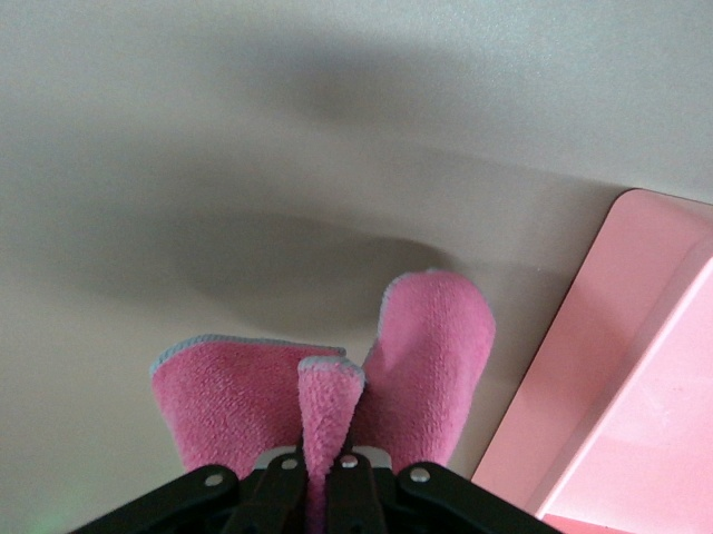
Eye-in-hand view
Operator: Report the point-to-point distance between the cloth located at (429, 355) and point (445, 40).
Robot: Best guess: 16.2 centimetres.
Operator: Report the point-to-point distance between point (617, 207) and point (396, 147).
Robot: Best guess: 13.1 centimetres.
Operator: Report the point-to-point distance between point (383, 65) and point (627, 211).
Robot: Best guess: 15.3 centimetres.
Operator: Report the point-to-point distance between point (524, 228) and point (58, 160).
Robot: Best guess: 29.8 centimetres.
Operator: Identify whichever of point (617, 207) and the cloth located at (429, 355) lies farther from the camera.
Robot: My answer is point (617, 207).
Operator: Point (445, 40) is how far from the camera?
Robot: It's roughly 22.3 centimetres from the lens.
